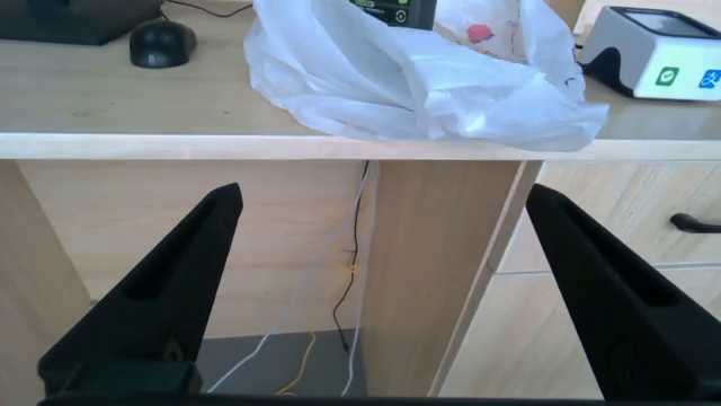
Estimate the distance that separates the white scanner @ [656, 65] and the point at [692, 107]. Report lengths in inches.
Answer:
About 2.2 inches
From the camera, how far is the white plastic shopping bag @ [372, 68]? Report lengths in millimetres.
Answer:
About 223 millimetres
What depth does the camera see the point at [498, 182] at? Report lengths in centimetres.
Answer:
About 34.5 centimetres
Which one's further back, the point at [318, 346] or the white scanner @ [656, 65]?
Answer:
The point at [318, 346]
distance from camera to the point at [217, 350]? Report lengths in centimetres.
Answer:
About 105.4 centimetres
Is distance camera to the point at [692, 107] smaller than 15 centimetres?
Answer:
No
